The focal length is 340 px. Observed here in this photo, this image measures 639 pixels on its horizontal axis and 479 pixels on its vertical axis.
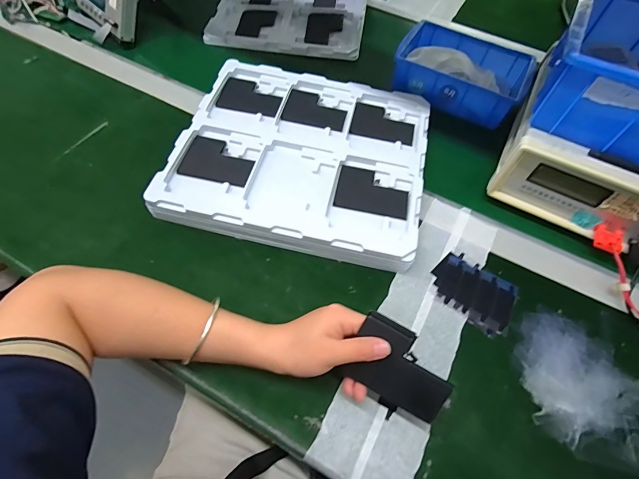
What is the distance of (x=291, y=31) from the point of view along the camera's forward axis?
24.19 inches

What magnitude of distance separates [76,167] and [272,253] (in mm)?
301

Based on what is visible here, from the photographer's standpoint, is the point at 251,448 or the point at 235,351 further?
the point at 251,448

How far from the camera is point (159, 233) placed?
40.9 centimetres

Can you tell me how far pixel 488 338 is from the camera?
1.187ft

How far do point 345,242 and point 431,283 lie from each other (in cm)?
11.4

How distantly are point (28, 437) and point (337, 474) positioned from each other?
0.746 feet

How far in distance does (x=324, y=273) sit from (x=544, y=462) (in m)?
0.272

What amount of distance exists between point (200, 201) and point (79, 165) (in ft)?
0.672

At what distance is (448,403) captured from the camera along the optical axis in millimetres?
328

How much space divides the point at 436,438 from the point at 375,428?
0.058 metres

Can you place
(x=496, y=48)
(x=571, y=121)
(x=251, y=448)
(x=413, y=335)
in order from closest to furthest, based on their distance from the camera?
(x=413, y=335)
(x=571, y=121)
(x=251, y=448)
(x=496, y=48)

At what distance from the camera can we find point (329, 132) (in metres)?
0.465

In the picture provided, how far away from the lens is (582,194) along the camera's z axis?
39.0cm

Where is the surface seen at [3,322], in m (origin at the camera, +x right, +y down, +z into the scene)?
(-0.242, 0.063, 0.257)

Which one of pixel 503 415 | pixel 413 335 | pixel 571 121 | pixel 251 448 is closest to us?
pixel 413 335

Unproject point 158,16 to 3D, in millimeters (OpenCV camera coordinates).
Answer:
(-295, -408, 614)

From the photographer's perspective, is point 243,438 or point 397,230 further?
point 243,438

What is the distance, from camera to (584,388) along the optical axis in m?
0.339

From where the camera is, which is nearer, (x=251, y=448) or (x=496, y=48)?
(x=251, y=448)

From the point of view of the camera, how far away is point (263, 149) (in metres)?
0.439

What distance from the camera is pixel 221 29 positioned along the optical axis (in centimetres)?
62.3

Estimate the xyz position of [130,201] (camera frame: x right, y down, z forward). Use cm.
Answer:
(-25.1, -5.0, 44.6)
